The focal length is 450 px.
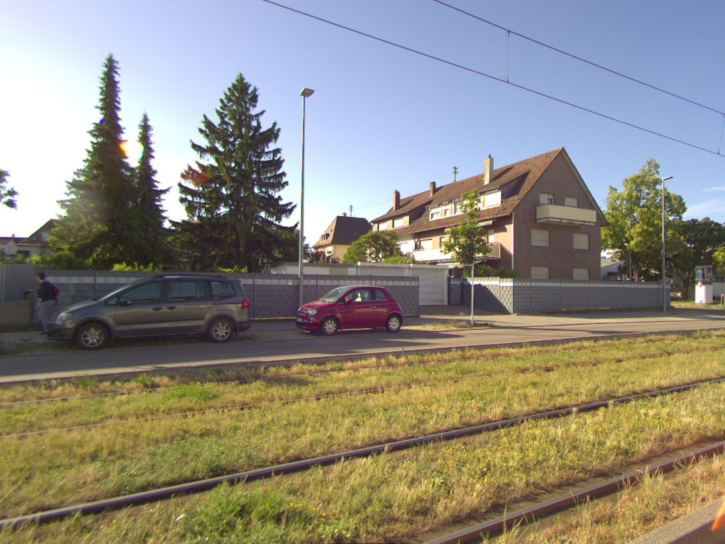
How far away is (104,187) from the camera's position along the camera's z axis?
971 inches

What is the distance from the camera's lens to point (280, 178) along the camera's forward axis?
4008 cm

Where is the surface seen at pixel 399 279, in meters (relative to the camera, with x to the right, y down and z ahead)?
(1.68, 0.33, 19.89)

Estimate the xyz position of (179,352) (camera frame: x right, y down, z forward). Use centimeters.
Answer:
(-379, 160, 926)

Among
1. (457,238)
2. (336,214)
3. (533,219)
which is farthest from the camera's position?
(336,214)

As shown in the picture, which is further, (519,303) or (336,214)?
(336,214)

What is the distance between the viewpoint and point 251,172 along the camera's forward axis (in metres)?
38.2

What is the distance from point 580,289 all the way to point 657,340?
50.4 feet

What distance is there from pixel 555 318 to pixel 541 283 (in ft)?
20.7

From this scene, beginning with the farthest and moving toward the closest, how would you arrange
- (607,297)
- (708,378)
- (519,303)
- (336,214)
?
(336,214) > (607,297) > (519,303) > (708,378)

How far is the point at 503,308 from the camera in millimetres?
23828

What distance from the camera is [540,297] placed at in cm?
2473

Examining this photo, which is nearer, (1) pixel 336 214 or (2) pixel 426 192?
(2) pixel 426 192

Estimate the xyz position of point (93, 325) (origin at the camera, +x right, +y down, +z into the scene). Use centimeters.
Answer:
(-634, 120, 1059)

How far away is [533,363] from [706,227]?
51.8 metres

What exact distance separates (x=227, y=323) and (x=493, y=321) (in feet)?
33.4

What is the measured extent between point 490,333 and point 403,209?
34337 mm

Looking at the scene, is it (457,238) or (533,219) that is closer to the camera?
(457,238)

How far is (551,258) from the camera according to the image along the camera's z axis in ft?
113

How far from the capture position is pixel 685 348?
10.2 m

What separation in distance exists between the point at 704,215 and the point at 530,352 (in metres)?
53.2

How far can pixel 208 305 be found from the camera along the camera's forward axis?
11757mm

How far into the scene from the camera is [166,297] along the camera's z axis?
1121 cm
